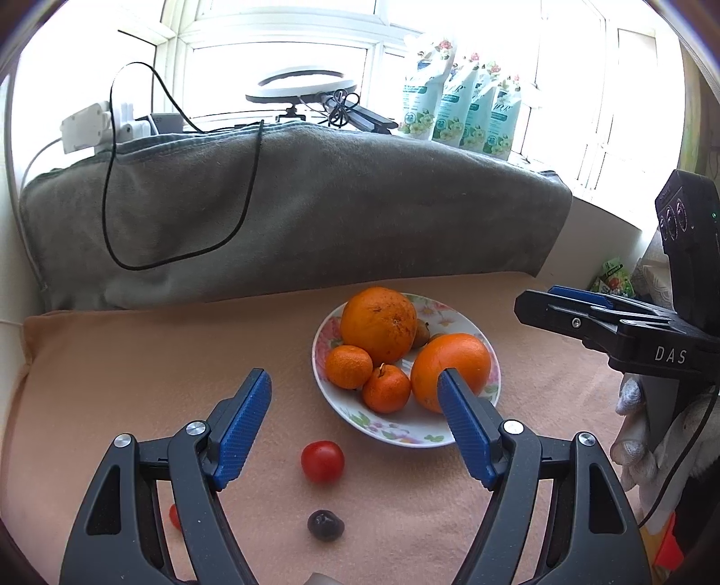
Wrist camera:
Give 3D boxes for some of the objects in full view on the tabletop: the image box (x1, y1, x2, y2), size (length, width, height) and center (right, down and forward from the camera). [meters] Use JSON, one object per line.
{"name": "red tomato", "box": [301, 441, 345, 483], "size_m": [0.029, 0.028, 0.024], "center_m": [-0.027, 0.124, 0.171]}

